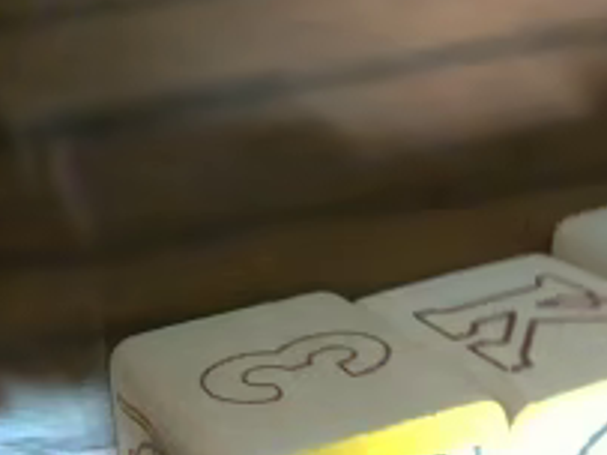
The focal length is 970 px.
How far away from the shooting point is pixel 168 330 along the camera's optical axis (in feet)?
0.36

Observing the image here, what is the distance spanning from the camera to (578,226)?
133 millimetres

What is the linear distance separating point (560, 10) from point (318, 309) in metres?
0.05

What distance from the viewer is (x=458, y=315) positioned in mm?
116

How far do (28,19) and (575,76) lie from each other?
7.0cm

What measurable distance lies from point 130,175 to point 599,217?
6.2 centimetres

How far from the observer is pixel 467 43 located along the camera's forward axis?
12.0 centimetres

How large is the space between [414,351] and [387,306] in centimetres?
1.4

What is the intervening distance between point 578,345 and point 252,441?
38mm

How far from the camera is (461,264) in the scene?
129 millimetres

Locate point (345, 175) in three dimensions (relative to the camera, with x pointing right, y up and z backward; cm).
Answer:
(0.4, 0.6, -11.7)

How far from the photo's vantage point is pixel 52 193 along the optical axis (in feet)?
0.33

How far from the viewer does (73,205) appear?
10.2 centimetres

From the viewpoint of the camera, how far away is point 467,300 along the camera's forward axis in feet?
0.39

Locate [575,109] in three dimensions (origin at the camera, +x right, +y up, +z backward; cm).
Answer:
(3.3, 1.5, -13.1)

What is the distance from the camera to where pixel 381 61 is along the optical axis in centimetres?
11.6

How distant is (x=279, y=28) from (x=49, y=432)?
0.171 ft

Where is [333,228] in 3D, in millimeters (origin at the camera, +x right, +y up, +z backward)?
(3, 0, -118)
